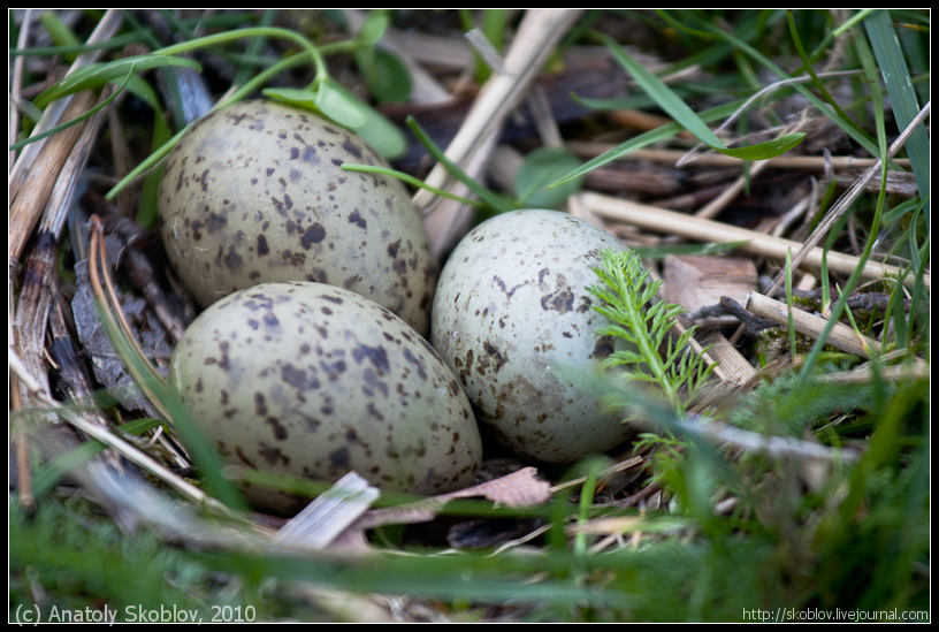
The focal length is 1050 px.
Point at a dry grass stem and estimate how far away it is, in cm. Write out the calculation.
Location: (727, 161)
Opposite edges: (565, 144), (907, 165)
Apparent span = √((907 − 565)² + (165 − 144)²) = 343 px
Physical span ≈ 6.5 cm
Depth = focal length × physical span ÷ apparent span = 1050 × 6.5 ÷ 343 = 19.9 cm
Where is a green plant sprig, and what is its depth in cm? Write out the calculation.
Location: (646, 329)
Opposite edges: (602, 252), (687, 403)
Apparent span = √((687 − 602)² + (403 − 252)²) = 173 px
Physical span ≈ 2.4 cm
Depth = focal length × physical span ÷ apparent span = 1050 × 2.4 ÷ 173 = 14.6 cm
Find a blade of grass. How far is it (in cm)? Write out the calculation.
Location: (153, 379)
Opposite edges: (91, 222), (231, 508)
Apparent span = √((231 − 91)² + (508 − 222)²) = 318 px
Physical span ≈ 4.3 cm
Depth = focal length × physical span ÷ apparent span = 1050 × 4.3 ÷ 318 = 14.2 cm
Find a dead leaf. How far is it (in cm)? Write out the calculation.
Location: (491, 490)
Opposite edges: (349, 527), (547, 484)
Apparent span = √((547 − 349)² + (527 − 484)²) = 203 px
Physical span ≈ 2.7 cm
Depth = focal length × physical span ÷ apparent span = 1050 × 2.7 ÷ 203 = 14.0 cm
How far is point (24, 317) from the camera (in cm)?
15.6
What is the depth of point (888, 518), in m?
0.115
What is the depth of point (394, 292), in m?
0.170
